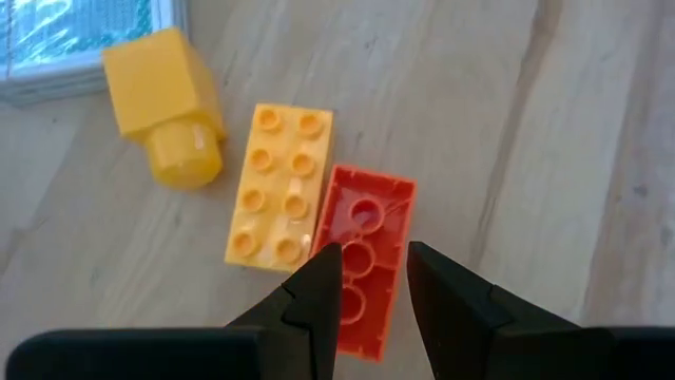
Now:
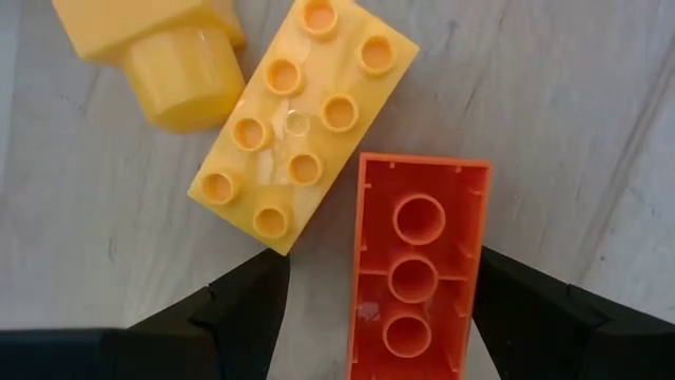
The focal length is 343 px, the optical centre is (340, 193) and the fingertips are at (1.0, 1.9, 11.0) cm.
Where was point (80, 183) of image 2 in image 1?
[88, 224]
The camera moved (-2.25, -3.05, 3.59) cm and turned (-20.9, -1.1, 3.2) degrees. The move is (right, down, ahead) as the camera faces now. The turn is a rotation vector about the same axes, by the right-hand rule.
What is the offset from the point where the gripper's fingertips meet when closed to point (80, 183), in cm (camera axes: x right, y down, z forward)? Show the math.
In image 1: (88, 224)
Lens distortion: small
Corrected for the turn = (88, 224) rotated by (20.9, 1.1, -3.2) degrees = (90, 111)
Shift in y = 111 - 183 = -72 px
Pixels from centre = 111 - 193 = -82 px
Depth = (focal length * move down - pixels from centre * move ahead) / shift = (343 * (-3.05) - (-82) * 3.59) / (-72) = (-1046.15 - (-294.38)) / (-72) = -751.77 / (-72) = 10.4 cm
Right of the camera = (x - centre x) * depth / focal length = (80 - 340) * 10.4 / 343 = -7.9 cm
Down from the camera = (y - centre y) * depth / focal length = (183 - 193) * 10.4 / 343 = -0.3 cm
Offset = (right, down, depth) - fingertips = (-7.9, -0.3, 10.4) - (1.0, 1.9, 11.0) = (-8.9, -2.2, -0.6) cm
Is that point where the fingertips would close? no
